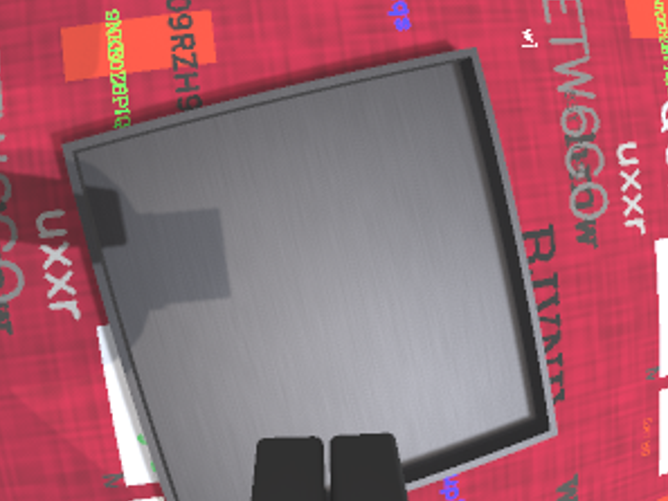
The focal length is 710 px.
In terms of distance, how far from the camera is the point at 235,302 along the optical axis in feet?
0.637

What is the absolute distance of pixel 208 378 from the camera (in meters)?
0.194

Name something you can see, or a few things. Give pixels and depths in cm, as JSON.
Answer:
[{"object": "tray", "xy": [316, 281], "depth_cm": 19.9}]

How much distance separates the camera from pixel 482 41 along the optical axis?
20.8 cm

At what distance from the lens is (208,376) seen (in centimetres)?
19.4

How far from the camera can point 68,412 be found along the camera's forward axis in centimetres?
18.9

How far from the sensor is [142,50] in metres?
0.187

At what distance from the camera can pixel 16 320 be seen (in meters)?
0.184

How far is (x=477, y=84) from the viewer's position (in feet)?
0.644
